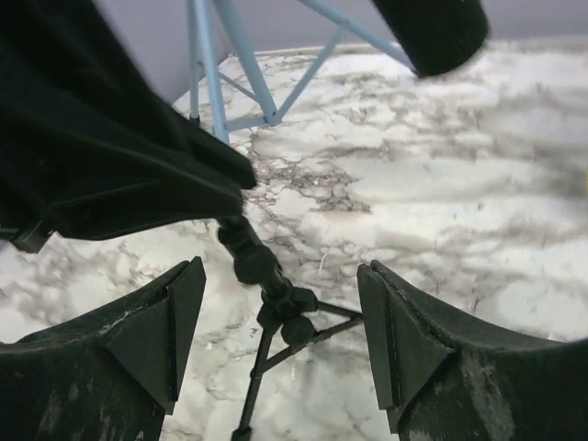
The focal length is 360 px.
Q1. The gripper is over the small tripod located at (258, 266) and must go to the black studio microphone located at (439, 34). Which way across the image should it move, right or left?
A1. right

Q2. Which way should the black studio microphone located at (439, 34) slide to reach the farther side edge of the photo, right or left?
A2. left

